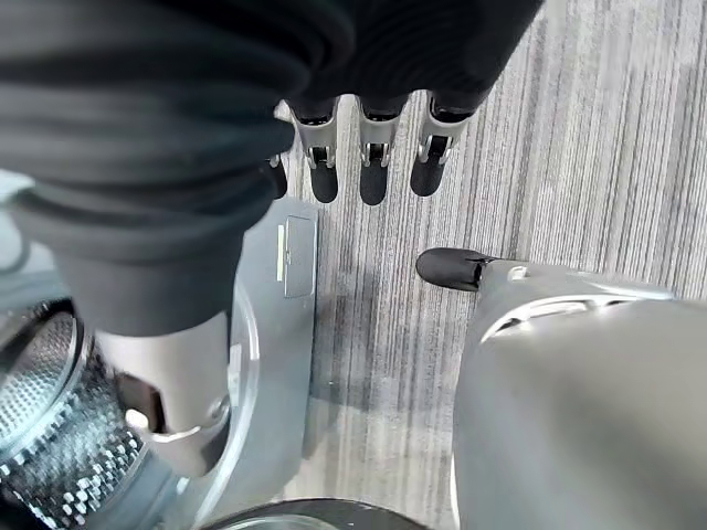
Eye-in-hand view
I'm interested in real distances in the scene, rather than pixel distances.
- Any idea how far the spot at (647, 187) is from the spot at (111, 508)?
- ~82.7 cm
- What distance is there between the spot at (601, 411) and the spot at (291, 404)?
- ~55.7 cm
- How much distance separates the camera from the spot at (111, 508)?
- ~41.1 cm
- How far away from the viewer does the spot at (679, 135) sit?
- ~48.2 cm
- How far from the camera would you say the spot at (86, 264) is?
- ~5.3 cm
